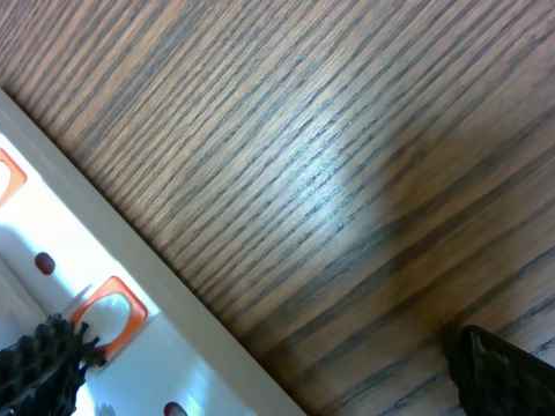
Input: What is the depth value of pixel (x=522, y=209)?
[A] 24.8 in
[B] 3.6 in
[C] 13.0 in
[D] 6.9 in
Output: [B] 3.6 in
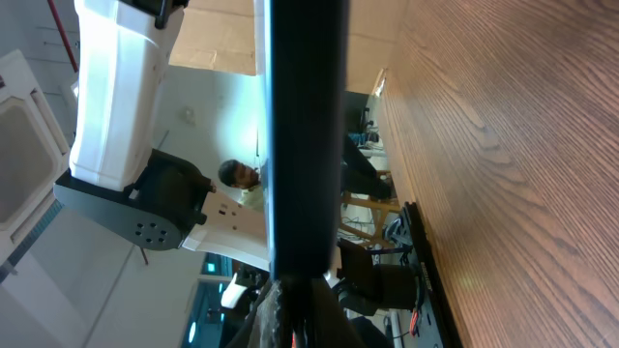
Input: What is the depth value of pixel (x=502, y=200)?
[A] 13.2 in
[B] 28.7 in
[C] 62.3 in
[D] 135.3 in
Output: [A] 13.2 in
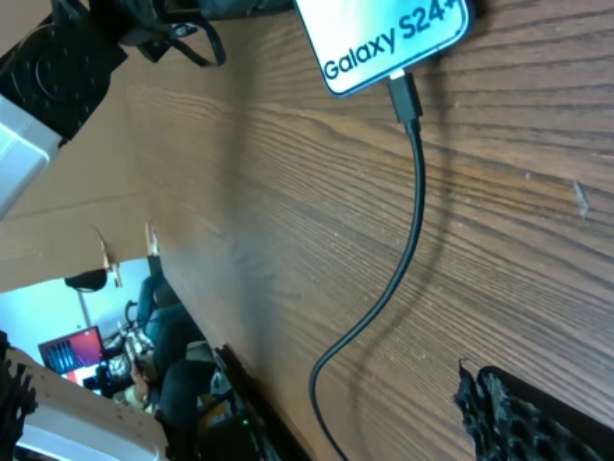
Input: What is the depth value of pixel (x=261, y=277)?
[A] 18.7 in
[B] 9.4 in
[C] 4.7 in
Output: [A] 18.7 in
